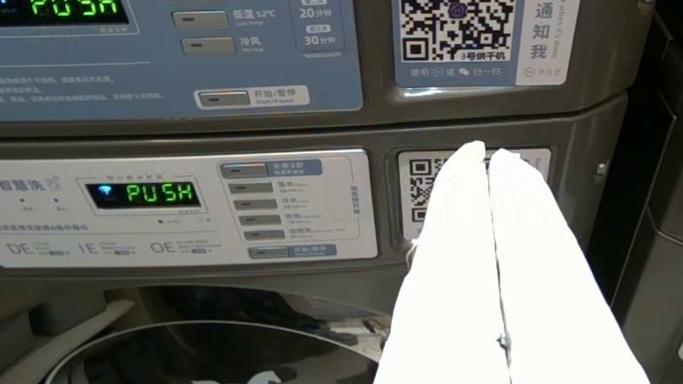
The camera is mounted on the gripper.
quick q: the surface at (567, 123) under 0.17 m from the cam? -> Nope.
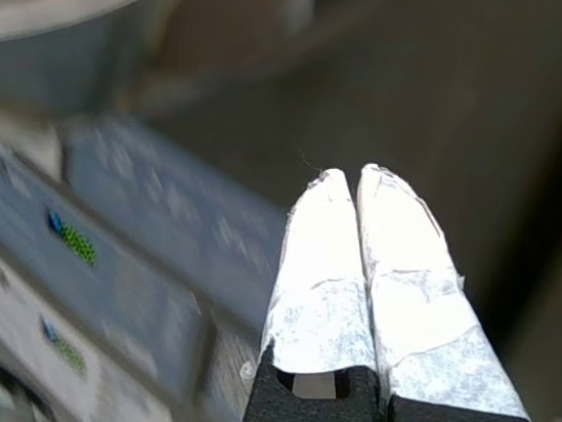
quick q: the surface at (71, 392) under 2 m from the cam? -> Yep.
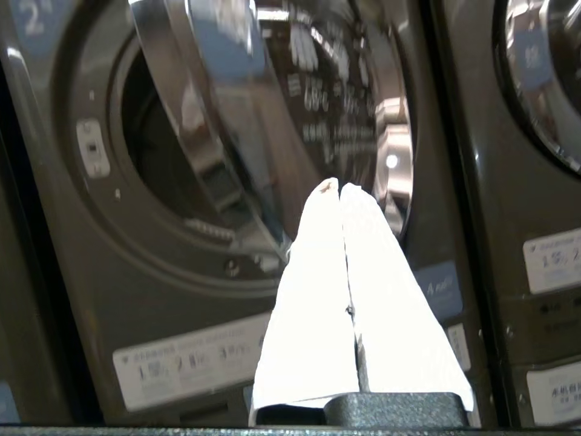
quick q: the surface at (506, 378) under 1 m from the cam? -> Yep.
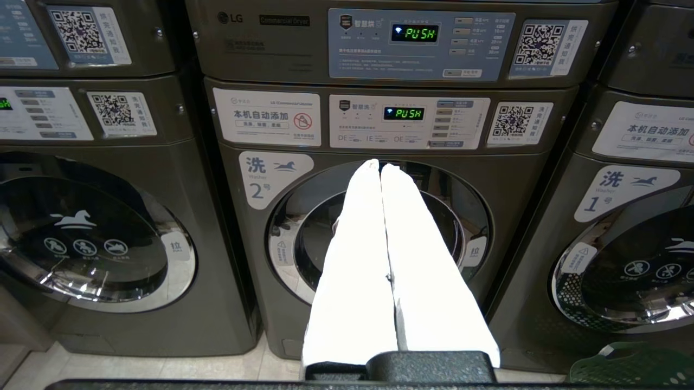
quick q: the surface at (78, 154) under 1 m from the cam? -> Yep.
